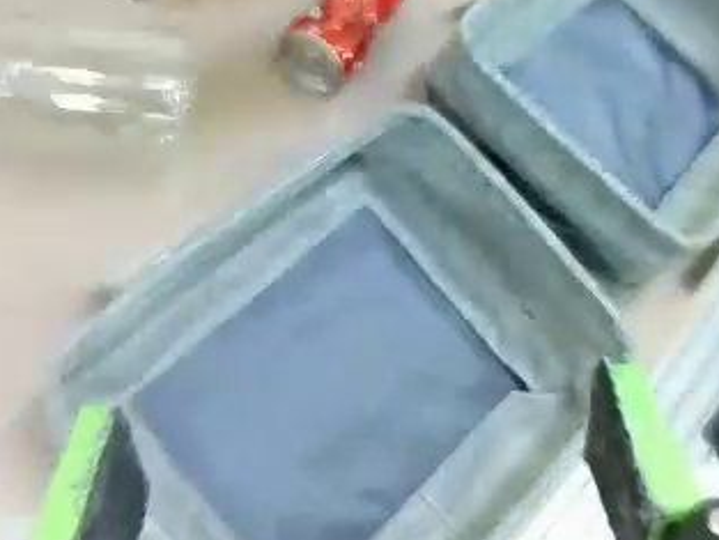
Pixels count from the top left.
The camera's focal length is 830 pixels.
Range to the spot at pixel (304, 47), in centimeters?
53.1 centimeters
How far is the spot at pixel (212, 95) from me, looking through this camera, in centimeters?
53.7 centimeters
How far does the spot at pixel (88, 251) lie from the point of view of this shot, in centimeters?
47.7 centimeters
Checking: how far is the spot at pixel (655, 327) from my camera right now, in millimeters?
601 millimeters
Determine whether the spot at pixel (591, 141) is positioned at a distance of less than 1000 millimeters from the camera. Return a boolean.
true
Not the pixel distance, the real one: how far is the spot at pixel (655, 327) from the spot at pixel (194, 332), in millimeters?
341 millimeters
